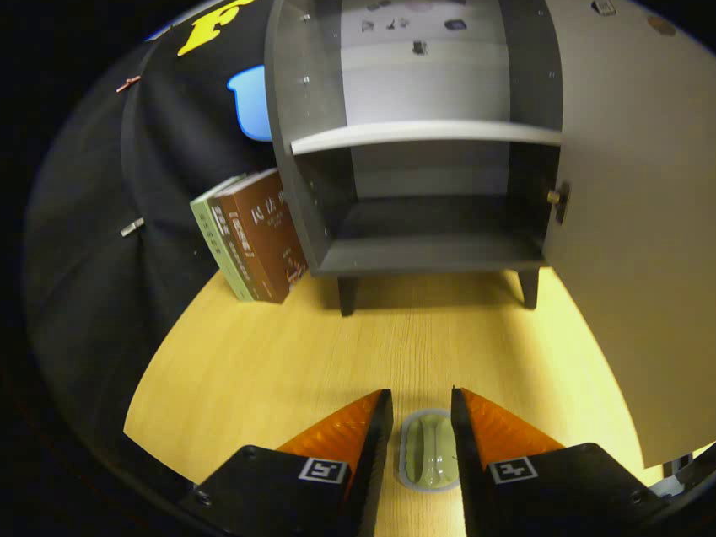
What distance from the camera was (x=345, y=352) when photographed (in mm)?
421

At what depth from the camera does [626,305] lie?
148 millimetres

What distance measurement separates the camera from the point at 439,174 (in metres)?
0.571

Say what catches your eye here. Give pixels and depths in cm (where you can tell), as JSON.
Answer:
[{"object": "grey cabinet", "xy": [418, 241], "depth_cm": 44.2}, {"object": "pale shelf", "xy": [427, 133], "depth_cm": 26.2}, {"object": "wooden table", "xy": [258, 359], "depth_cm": 44.3}, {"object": "open cabinet door", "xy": [680, 241]}]

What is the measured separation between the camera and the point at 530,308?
0.401 metres

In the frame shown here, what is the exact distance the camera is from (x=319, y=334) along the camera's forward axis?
0.467 meters

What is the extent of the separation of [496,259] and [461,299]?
5.05 inches

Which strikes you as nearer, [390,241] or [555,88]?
[555,88]

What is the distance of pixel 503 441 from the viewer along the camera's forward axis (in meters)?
0.073

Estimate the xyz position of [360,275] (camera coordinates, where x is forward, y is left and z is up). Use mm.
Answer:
(407, -3, -11)

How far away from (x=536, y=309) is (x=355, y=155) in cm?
52.5

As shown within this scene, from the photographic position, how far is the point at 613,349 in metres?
0.161

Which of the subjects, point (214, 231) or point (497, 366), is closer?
point (497, 366)

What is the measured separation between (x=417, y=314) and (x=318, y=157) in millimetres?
337

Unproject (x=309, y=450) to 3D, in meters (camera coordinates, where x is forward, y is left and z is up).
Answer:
(0.082, 0.024, -0.077)

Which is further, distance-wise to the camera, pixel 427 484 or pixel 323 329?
pixel 323 329

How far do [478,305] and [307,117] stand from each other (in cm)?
44.2

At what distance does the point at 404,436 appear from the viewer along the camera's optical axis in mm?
275
